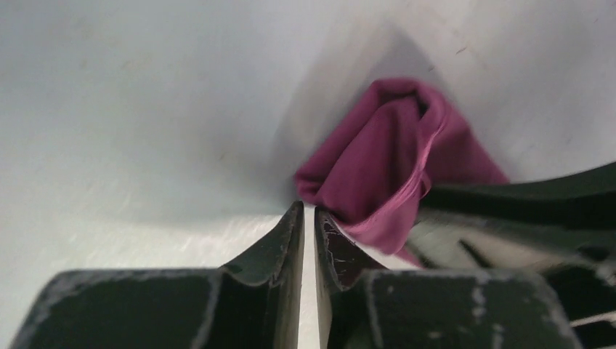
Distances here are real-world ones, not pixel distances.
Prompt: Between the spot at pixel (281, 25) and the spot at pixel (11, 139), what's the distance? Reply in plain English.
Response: As the crow flies, the spot at pixel (281, 25) to the spot at pixel (11, 139) is 3.5 inches.

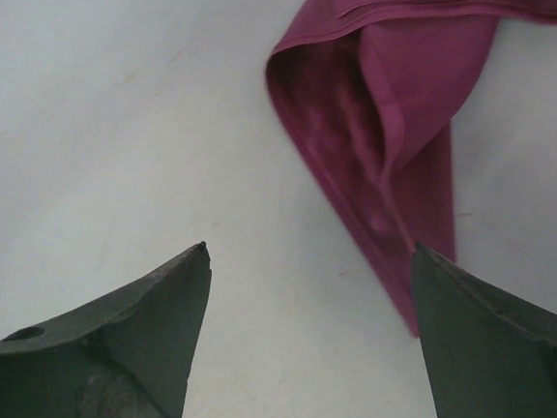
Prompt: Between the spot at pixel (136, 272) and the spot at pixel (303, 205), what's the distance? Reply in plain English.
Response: As the crow flies, the spot at pixel (136, 272) to the spot at pixel (303, 205) is 3.7 inches.

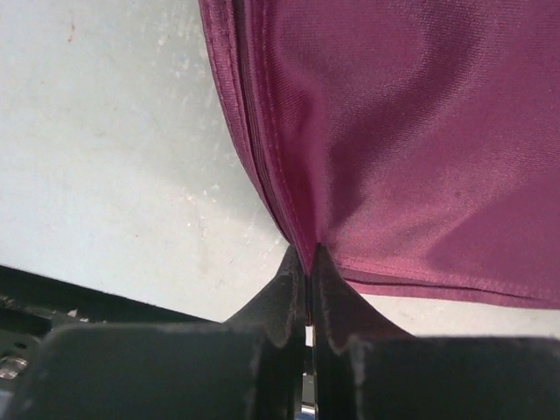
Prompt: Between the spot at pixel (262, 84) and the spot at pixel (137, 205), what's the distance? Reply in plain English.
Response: As the crow flies, the spot at pixel (262, 84) to the spot at pixel (137, 205) is 2.7 inches.

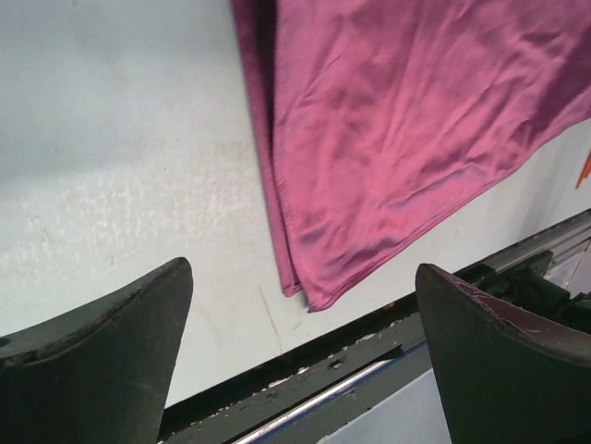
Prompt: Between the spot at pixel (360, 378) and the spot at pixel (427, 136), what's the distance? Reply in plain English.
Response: As the crow flies, the spot at pixel (360, 378) to the spot at pixel (427, 136) is 9.9 inches.

